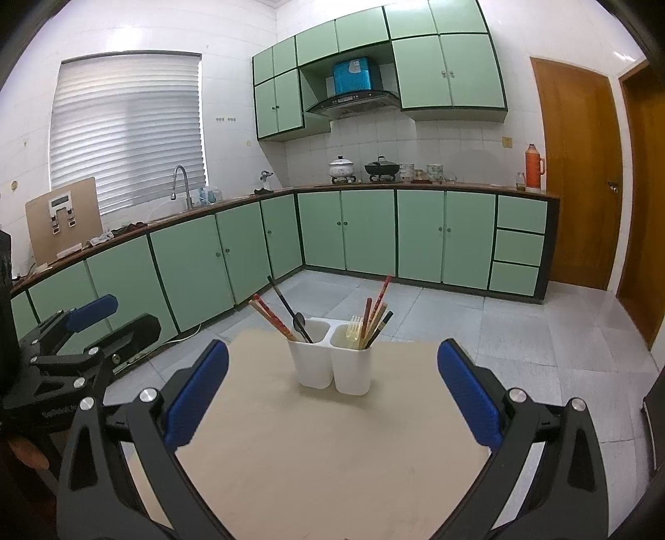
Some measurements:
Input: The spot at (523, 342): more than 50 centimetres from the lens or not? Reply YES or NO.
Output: YES.
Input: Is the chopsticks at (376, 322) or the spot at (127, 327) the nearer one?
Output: The spot at (127, 327).
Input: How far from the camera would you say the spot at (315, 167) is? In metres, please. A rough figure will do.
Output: Approximately 2.61 metres.
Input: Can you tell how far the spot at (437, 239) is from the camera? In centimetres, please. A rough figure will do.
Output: Approximately 170 centimetres.
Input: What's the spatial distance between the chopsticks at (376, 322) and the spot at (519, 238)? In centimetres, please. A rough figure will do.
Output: Approximately 157 centimetres.
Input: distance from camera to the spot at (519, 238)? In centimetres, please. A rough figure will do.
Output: Approximately 136 centimetres.
